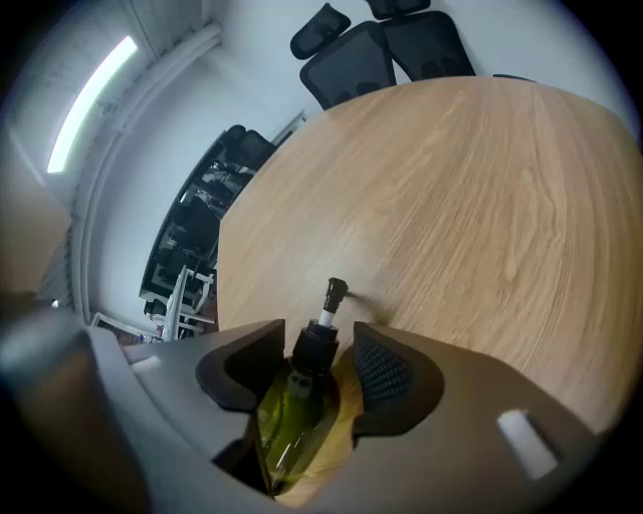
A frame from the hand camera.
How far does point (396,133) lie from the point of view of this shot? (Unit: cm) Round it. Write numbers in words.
seventeen centimetres
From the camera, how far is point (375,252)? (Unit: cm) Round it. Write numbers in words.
twelve centimetres
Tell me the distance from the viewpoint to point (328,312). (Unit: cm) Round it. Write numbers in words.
nine centimetres
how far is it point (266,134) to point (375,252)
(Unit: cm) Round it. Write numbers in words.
two hundred twenty-six centimetres
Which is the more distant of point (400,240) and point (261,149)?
point (261,149)
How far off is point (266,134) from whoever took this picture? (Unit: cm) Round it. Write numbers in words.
one hundred fifty-eight centimetres
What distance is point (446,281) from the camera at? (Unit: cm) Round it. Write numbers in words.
eight centimetres
